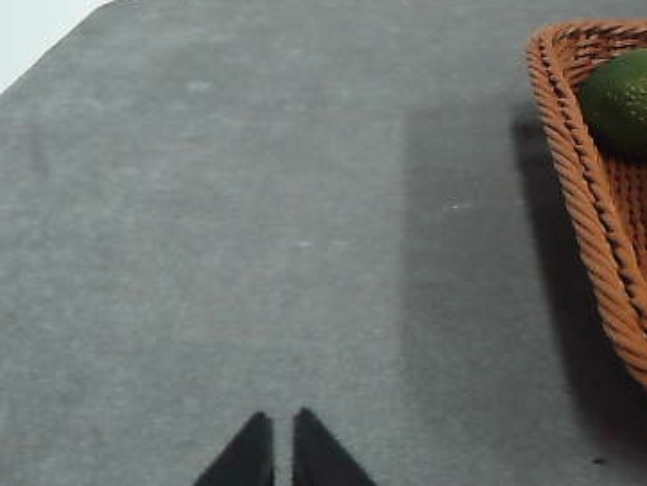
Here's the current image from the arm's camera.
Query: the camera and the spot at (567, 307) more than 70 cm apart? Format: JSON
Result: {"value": false}
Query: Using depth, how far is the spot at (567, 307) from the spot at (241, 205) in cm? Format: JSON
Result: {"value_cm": 16.6}
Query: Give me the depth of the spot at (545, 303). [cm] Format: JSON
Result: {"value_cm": 34.1}
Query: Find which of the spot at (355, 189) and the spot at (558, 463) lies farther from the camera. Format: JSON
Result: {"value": "spot at (355, 189)"}
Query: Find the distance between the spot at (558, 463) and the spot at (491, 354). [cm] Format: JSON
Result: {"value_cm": 5.5}
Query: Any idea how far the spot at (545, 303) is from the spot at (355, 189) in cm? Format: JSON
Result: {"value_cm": 12.5}
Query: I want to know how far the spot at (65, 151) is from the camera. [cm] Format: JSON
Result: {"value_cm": 46.9}
